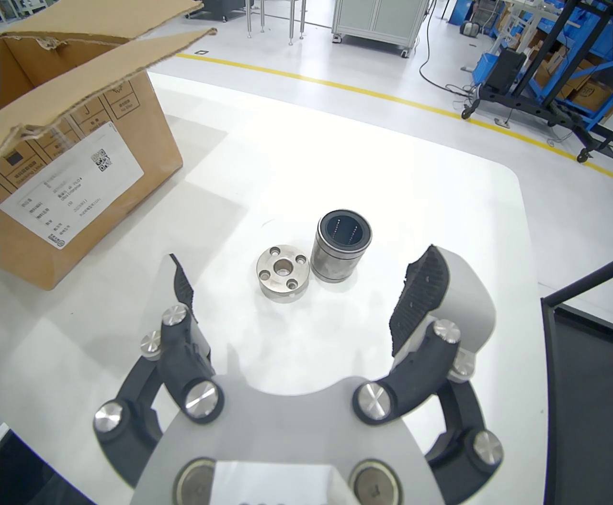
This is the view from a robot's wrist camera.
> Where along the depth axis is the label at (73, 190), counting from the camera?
22.4 cm.
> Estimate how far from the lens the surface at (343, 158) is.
37.2 cm.
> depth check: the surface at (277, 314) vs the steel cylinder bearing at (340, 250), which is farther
The surface at (277, 314).
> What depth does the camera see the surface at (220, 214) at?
30.4 cm.
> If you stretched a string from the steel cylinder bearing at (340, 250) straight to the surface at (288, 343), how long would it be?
10.5 cm.
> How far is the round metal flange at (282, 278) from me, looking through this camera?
23.3 cm.
